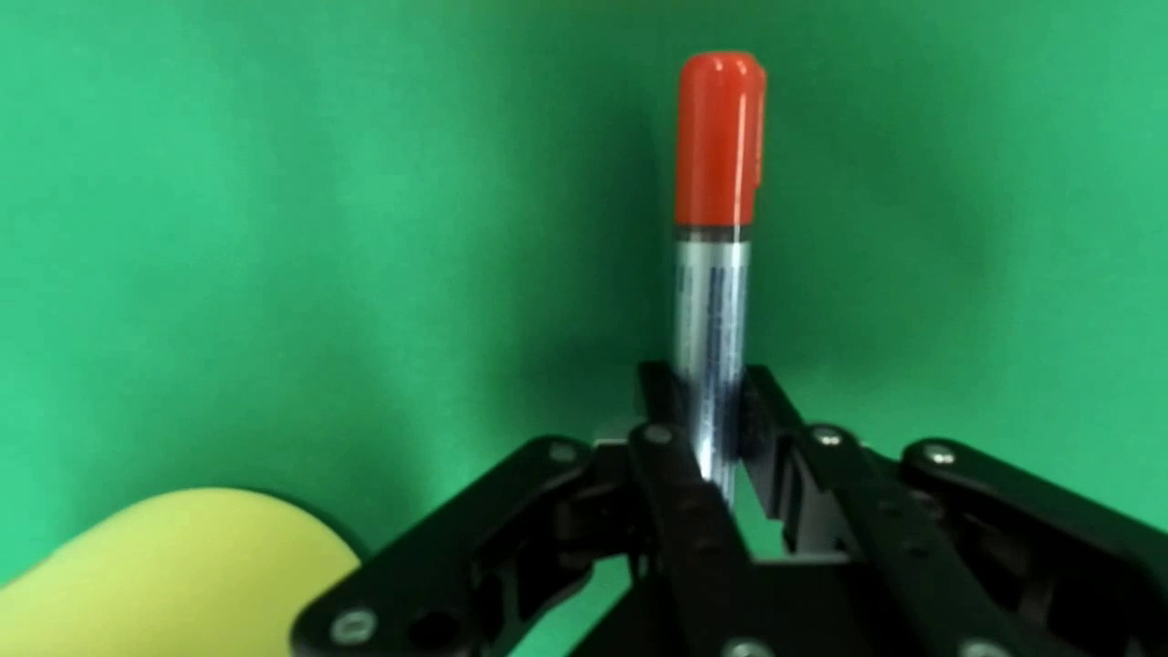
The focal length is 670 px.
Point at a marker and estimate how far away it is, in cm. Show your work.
Position in the image: (724, 76)
Opposite edges: (676, 275), (746, 278)
Size in the image = sqrt((746 - 676)**2 + (278 - 275)**2) = 70 px
Real size ~ 1.6 cm
Distance = focal length * real size / size in the image = 670 * 1.6 / 70 = 15.3 cm
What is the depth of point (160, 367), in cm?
17.2
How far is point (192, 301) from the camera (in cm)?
17.0
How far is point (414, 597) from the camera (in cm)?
8.7
